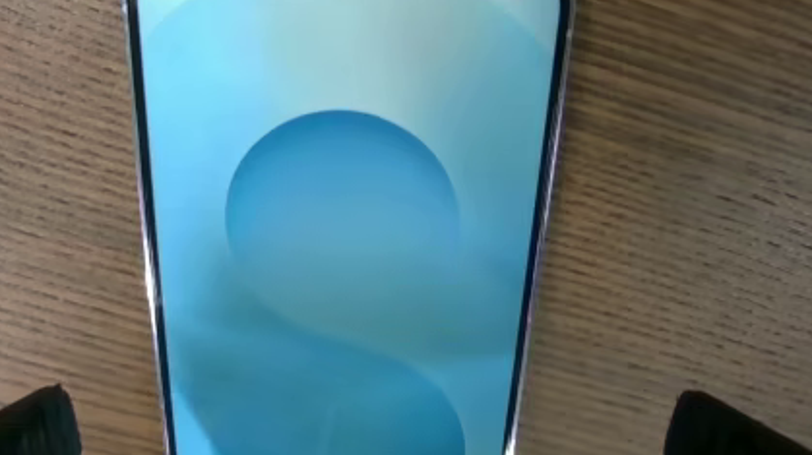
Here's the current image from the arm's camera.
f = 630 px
Q1. how far forward along the approach axis is the phone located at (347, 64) relative to the finger tips
[inches] Leave out the unit.
A1. 1.1

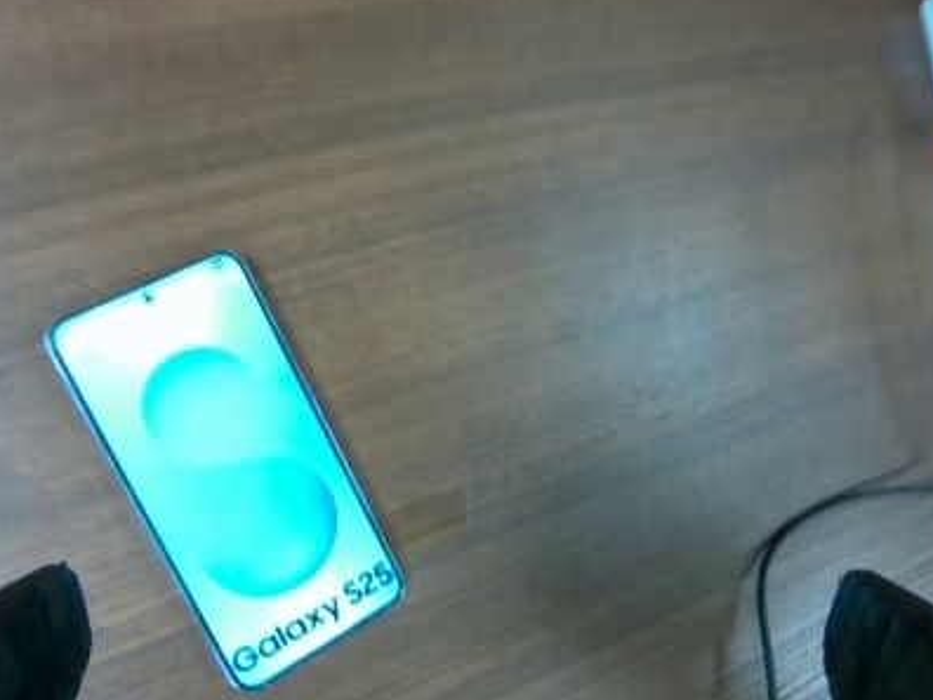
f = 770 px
Q2. how far forward along the approach axis is the phone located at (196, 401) relative to the finger tips
[inches] Leave out the unit.
A2. 6.1

